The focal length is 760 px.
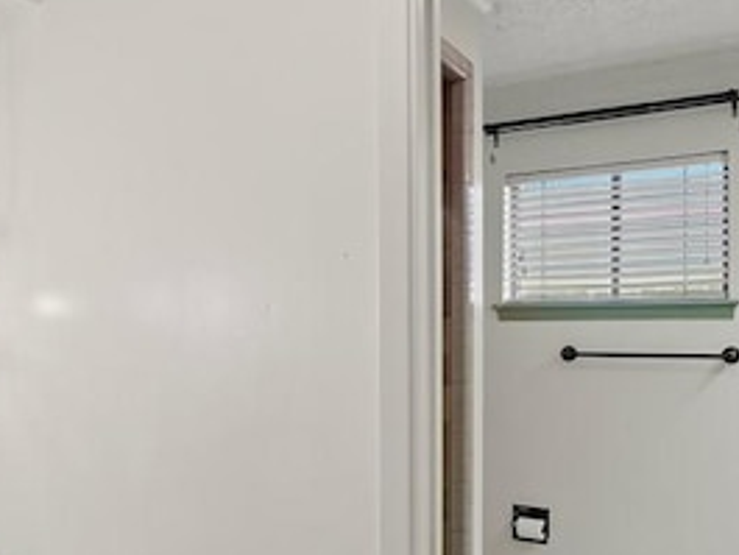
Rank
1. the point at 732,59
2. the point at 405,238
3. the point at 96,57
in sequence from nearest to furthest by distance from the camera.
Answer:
1. the point at 405,238
2. the point at 96,57
3. the point at 732,59

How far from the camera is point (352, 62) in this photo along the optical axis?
4.41 ft

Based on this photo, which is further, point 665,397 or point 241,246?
point 665,397

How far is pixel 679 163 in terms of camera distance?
2869mm

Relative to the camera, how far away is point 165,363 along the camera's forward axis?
151cm

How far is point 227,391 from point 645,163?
2.06m

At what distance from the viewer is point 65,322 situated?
5.36 feet

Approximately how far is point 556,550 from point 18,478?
210 cm

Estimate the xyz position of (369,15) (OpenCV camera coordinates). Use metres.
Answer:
(-0.01, -0.45, 1.33)

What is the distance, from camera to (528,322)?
3108 mm

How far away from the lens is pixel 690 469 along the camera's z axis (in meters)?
2.78

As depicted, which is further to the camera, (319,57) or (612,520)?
(612,520)

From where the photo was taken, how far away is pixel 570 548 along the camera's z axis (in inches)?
116

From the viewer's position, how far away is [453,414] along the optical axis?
7.66 ft

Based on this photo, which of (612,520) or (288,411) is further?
(612,520)

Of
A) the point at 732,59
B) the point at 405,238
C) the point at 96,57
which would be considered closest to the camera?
the point at 405,238

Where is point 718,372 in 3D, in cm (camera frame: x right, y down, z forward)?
(121, 34, 275)

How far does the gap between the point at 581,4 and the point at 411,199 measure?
1316mm

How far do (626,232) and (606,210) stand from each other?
11 cm

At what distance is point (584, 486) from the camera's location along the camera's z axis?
295cm

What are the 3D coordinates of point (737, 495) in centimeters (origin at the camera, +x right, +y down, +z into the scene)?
(127, 77, 270)

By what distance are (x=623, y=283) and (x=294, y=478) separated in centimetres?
197

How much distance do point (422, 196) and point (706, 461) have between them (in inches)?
78.2
